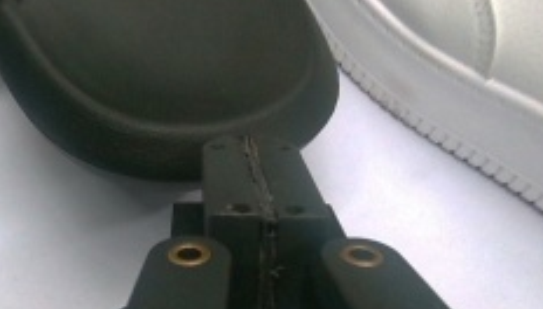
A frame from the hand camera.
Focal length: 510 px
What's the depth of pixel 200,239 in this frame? 7.9 centimeters
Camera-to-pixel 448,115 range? 18.2 centimeters
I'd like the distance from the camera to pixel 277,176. 9.6 centimeters
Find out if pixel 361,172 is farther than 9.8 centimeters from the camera yes
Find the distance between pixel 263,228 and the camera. 8.2 centimeters
